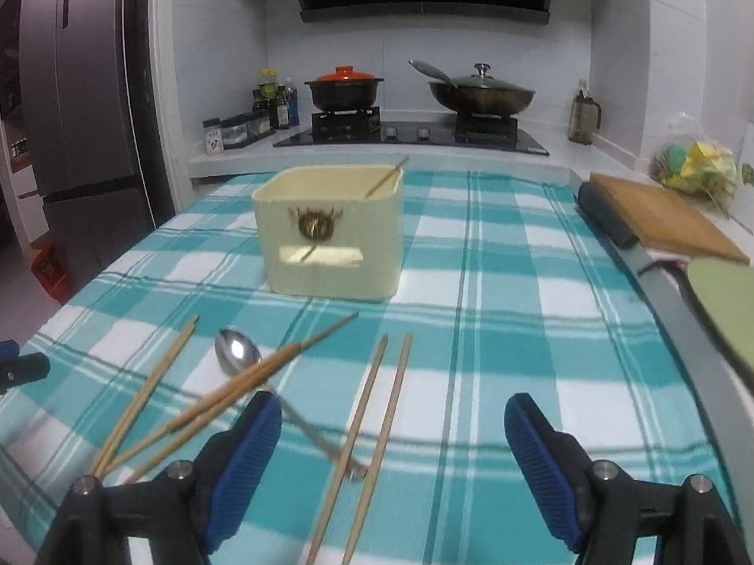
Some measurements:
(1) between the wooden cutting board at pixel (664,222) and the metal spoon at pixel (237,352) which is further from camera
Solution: That would be the wooden cutting board.
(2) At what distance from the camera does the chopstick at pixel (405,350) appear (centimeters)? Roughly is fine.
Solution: Around 35cm.
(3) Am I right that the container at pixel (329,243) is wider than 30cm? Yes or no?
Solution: no
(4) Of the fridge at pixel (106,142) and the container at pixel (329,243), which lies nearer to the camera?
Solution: The container is the nearer one.
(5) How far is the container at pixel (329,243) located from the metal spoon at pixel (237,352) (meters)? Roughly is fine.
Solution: It's about 0.15m.
